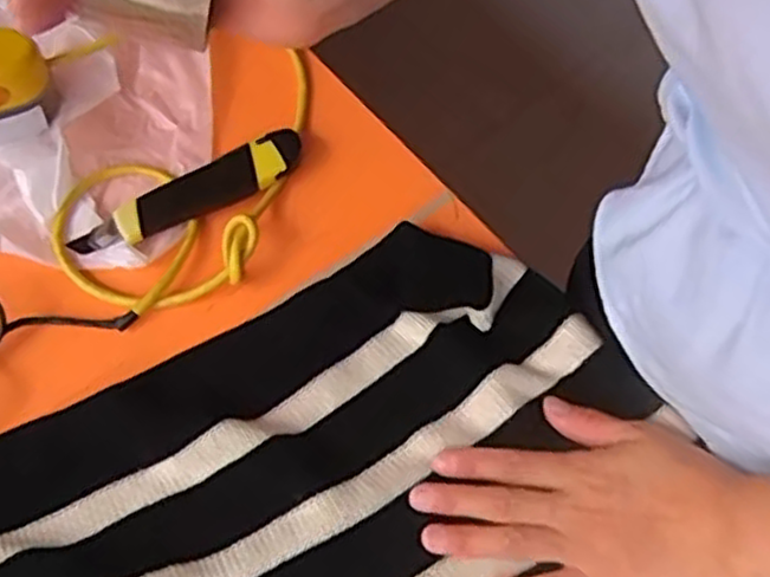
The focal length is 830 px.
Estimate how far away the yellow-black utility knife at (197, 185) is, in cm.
58.4
